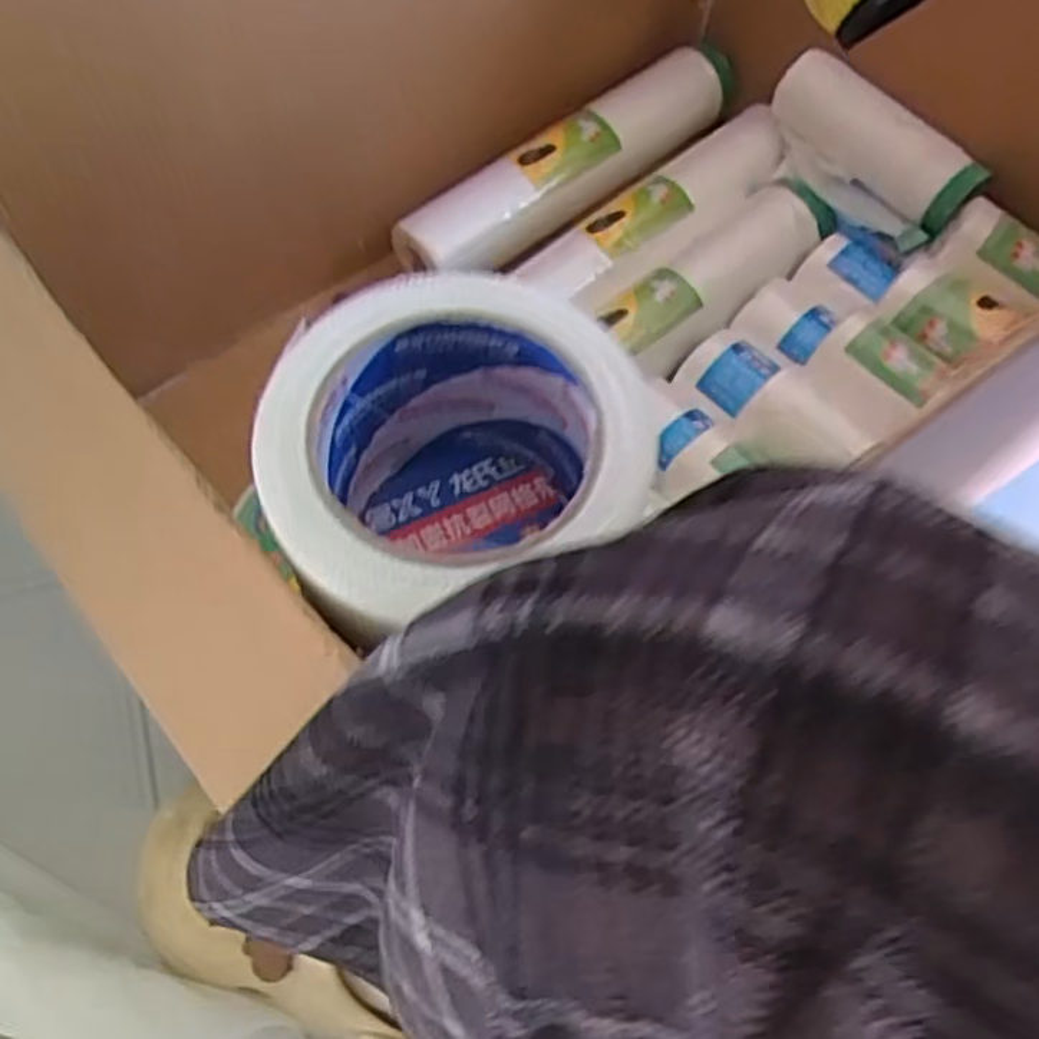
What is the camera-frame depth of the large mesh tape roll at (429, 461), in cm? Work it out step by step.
Opposite edges: (267, 525), (634, 358)
Real size parallel to the image plane ≈ 13.8 cm
Size in pixels = √((634 − 267)² + (525 − 358)²) = 403 px
Focal length ≈ 910 px
Distance from the camera = focal length × real size ÷ size in pixels = 910 × 13.8 ÷ 403 = 31.2 cm
